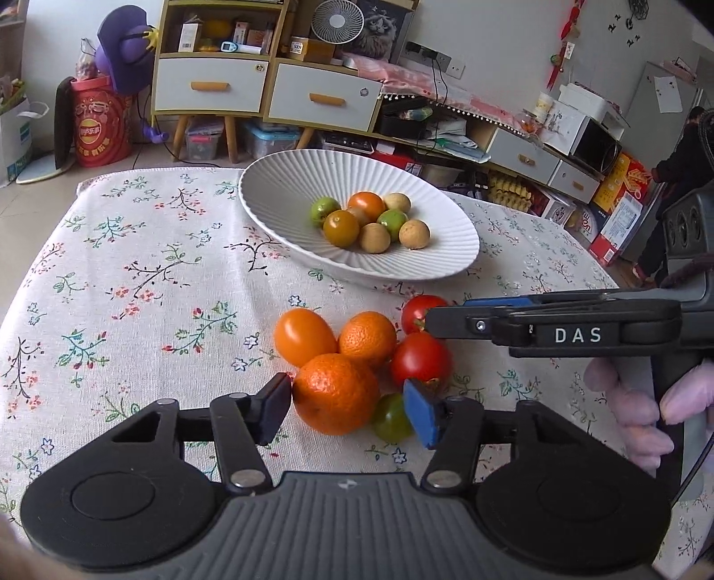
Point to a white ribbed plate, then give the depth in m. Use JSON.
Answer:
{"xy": [286, 188], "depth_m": 0.281}

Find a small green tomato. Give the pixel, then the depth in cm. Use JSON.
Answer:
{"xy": [391, 417], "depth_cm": 15.5}

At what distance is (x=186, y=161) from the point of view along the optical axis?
99.9cm

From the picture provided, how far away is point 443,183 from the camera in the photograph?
52.93 inches

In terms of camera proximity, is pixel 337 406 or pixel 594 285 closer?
pixel 337 406

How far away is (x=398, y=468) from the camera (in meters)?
0.159

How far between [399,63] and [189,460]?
148.3 cm

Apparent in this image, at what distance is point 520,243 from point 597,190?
6.127 feet

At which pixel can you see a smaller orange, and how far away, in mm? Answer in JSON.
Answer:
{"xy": [368, 339], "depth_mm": 179}

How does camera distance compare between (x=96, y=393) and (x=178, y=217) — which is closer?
(x=96, y=393)

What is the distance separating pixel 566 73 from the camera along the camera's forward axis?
1.166 metres

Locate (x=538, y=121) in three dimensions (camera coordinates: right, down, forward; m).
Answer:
(1.001, -0.960, 1.327)

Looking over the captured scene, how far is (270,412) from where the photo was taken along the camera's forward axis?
10.8 cm

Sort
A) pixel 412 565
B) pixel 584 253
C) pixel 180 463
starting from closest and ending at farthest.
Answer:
1. pixel 412 565
2. pixel 180 463
3. pixel 584 253

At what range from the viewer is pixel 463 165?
4.263ft

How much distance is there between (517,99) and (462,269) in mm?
1665

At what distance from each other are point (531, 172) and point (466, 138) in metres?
0.418

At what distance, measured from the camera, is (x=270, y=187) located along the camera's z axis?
0.265 metres

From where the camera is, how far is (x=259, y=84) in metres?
0.854

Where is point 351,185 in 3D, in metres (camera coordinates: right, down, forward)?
(0.005, -0.124, 0.328)

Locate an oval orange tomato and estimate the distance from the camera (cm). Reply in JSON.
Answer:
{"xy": [304, 337], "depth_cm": 17.6}
